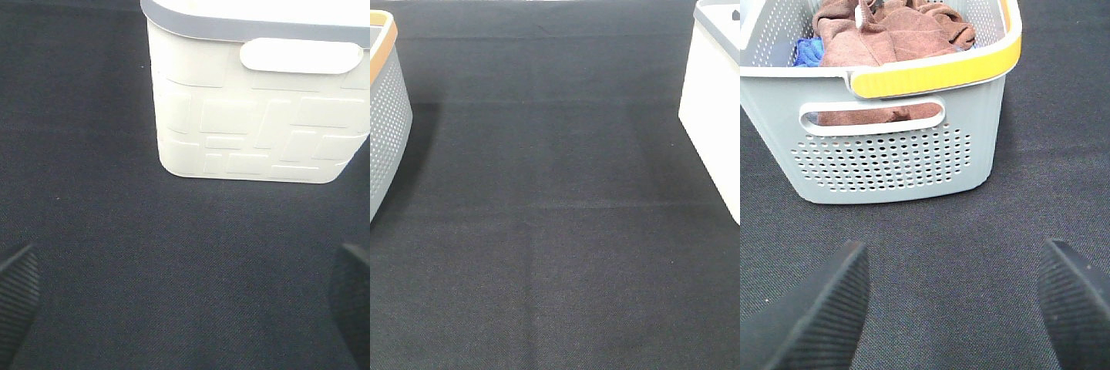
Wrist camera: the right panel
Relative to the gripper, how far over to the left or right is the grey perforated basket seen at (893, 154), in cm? Left 5.3 cm
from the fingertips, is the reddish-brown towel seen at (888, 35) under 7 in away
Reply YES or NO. NO
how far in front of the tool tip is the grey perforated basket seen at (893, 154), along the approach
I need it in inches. 9.7 in
